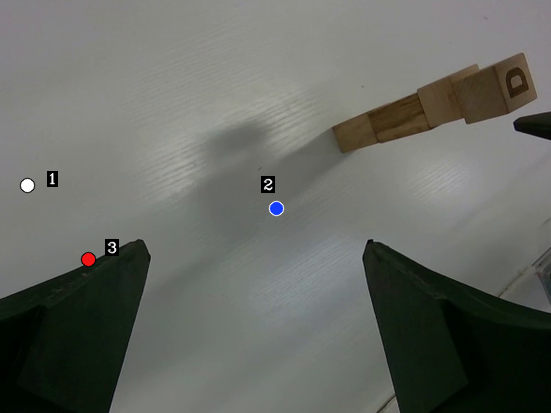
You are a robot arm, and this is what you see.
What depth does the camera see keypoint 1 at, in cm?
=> Keypoint 1 sits about 27.2 cm away.
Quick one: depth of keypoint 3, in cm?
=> Around 28.7 cm.
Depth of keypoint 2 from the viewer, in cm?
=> I'd say 35.0 cm.
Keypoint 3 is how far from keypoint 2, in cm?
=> Approximately 16.7 cm.
